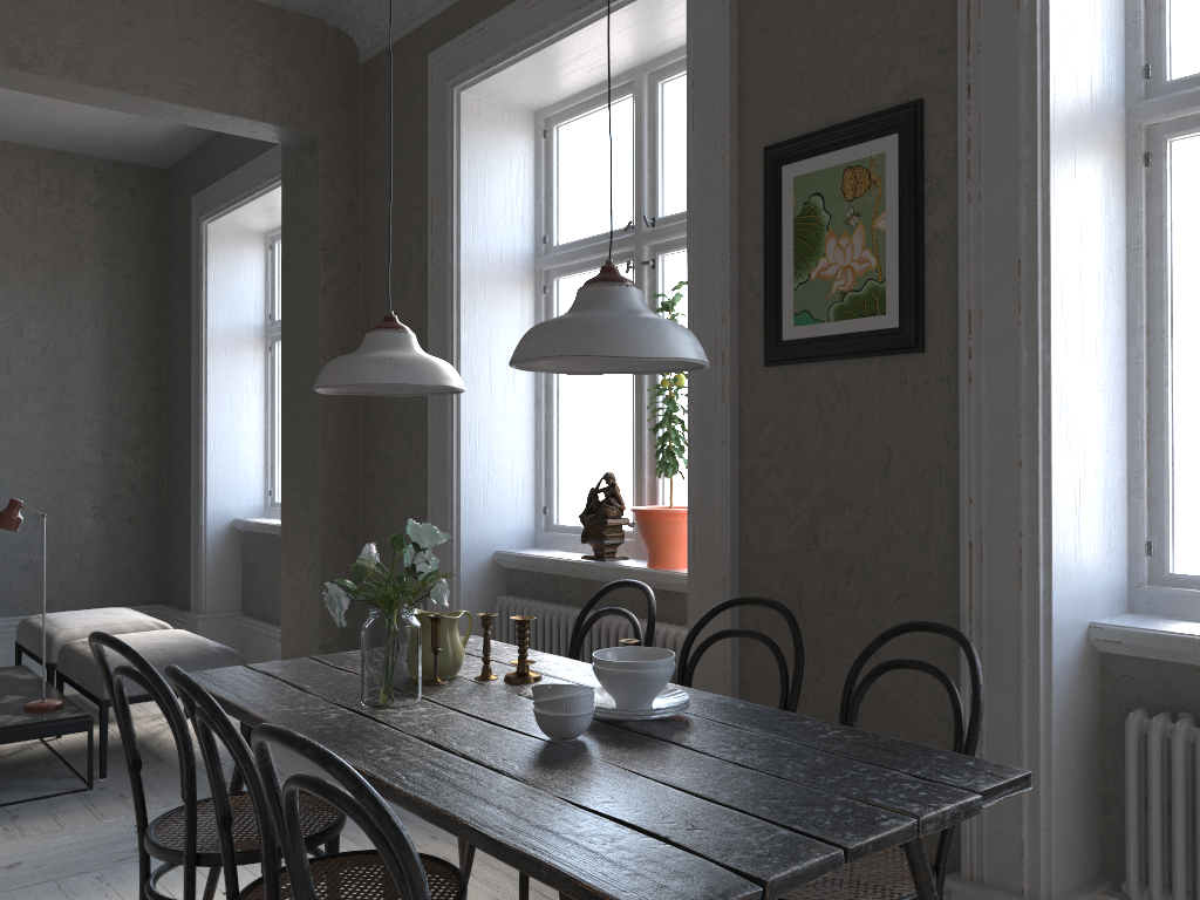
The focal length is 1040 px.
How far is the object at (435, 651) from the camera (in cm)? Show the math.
Opposite edges: (435, 613), (435, 684)
Physical size ≈ 17.7 cm
Apparent size = 684 - 613 = 71 px
Distance = focal length * physical size / apparent size = 1040 * 17.7 / 71 = 259.3 cm
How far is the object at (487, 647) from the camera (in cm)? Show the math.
Opposite edges: (490, 612), (486, 681)
Physical size ≈ 17.4 cm
Apparent size = sqrt((490 - 486)^2 + (681 - 612)^2) = 69 px
Distance = focal length * physical size / apparent size = 1040 * 17.4 / 69 = 262.3 cm
